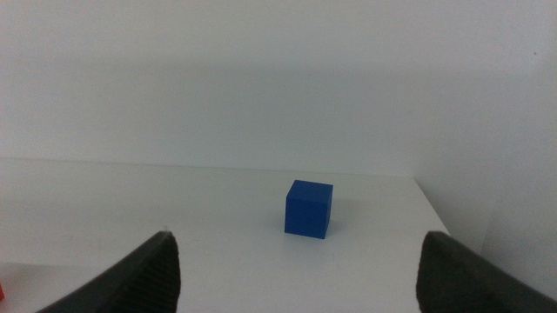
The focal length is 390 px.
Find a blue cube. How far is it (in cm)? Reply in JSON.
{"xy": [310, 195], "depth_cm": 46.8}
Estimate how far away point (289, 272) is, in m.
0.417
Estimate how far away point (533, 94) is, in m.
0.577
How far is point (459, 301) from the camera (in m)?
0.095
